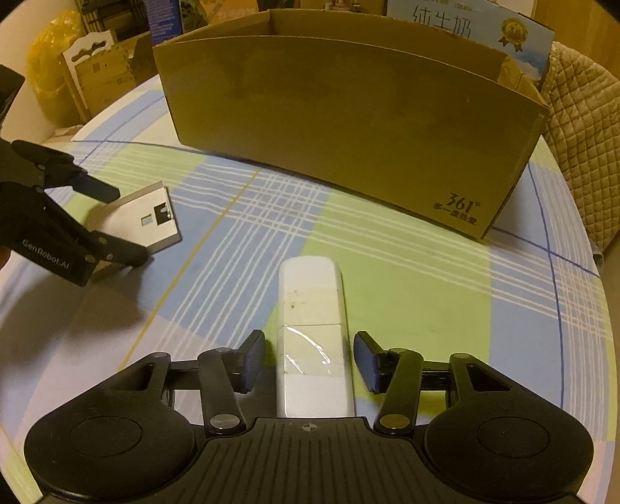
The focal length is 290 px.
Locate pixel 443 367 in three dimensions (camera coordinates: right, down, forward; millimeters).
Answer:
(45, 33, 87)

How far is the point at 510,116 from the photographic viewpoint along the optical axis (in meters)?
0.12

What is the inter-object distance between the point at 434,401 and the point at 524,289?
0.425 feet

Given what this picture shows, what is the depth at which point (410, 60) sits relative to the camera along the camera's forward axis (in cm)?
13.1

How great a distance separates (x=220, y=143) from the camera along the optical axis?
0.27m

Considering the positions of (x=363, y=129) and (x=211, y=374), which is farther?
(x=363, y=129)

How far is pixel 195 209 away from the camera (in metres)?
0.24

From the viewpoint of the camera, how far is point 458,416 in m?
0.06

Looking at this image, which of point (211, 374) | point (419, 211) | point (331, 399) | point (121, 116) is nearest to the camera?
point (211, 374)

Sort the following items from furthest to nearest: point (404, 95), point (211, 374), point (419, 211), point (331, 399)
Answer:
1. point (419, 211)
2. point (404, 95)
3. point (331, 399)
4. point (211, 374)

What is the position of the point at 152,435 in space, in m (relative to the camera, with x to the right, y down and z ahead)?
(-0.033, 0.035, 0.048)

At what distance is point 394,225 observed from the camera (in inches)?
8.88

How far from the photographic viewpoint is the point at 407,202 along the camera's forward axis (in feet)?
0.73

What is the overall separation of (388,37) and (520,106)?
25.0 cm

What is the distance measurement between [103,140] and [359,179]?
390 millimetres

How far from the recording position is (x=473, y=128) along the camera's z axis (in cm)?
14.6

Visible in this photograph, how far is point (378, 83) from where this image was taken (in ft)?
0.50

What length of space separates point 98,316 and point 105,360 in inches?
1.53

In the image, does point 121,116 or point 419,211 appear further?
point 121,116

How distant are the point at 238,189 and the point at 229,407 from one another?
220 mm

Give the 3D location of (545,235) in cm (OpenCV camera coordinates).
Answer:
(24.1, -3.3, 22.2)

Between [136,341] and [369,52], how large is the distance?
0.24 m

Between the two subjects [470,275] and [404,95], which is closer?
[404,95]
